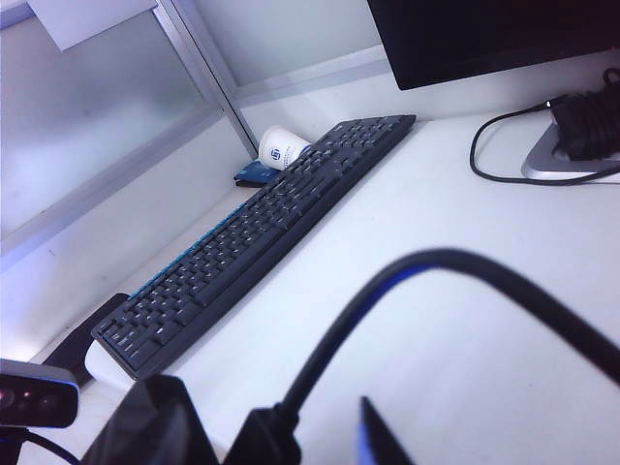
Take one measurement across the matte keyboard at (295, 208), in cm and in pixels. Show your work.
Actual size ≈ 43.8 cm
Edge pixels: (115, 359), (407, 116)
Apparent size = √((407 − 115)² + (359 − 116)²) = 380 px
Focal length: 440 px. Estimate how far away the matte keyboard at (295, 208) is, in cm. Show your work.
Distance = focal length × actual size ÷ apparent size = 440 × 43.8 ÷ 380 = 50.7 cm
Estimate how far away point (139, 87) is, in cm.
76.2
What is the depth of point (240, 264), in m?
0.437
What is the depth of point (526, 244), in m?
0.321
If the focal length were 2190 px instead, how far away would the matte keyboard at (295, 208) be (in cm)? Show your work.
Distance = focal length × actual size ÷ apparent size = 2190 × 43.8 ÷ 380 = 252.4 cm
